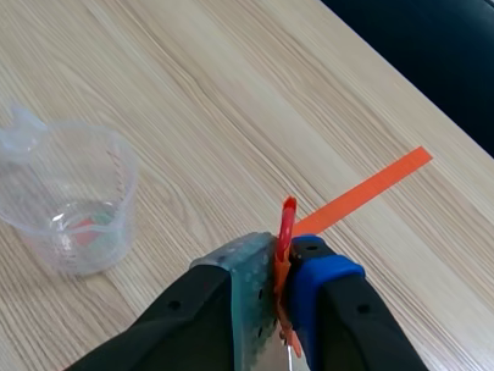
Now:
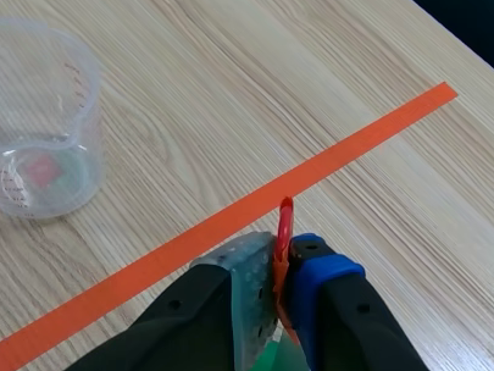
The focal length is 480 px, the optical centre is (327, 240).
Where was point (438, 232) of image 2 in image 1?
[409, 282]
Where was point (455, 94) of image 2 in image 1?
[430, 157]
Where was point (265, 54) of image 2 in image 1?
[267, 124]
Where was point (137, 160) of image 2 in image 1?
[160, 221]
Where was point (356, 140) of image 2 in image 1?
[343, 202]
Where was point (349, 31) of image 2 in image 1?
[340, 101]
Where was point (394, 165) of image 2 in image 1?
[374, 223]
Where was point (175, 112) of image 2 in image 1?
[191, 179]
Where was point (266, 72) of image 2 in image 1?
[268, 141]
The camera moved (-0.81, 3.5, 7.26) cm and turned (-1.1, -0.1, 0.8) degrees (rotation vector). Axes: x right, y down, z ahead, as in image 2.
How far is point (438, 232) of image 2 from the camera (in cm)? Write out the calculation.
In image 1: (409, 282)
Lens distortion: small
Corrected for the turn = (409, 282) rotated by (1.1, 0.1, -0.8) degrees = (410, 272)
Disparity in y = 272 - 232 = 40 px
Pixels from centre = 272 - 240 = 32 px
Depth = (focal length * move down - pixels from centre * move ahead) / disparity = (480 * 3.5 - 32 * 7.26) / 40 = (1680 - 232.32) / 40 = 1447.68 / 40 = 36.2 cm
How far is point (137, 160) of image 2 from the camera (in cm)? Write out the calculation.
In image 1: (160, 221)
Lens distortion: small
Corrected for the turn = (160, 221) rotated by (1.1, 0.1, -0.8) degrees = (160, 214)
Disparity in y = 214 - 160 = 54 px
Pixels from centre = 214 - 240 = -26 px
Depth = (focal length * move down - pixels from centre * move ahead) / disparity = (480 * 3.5 - (-26) * 7.26) / 54 = (1680 - (-188.76)) / 54 = 1868.76 / 54 = 34.6 cm
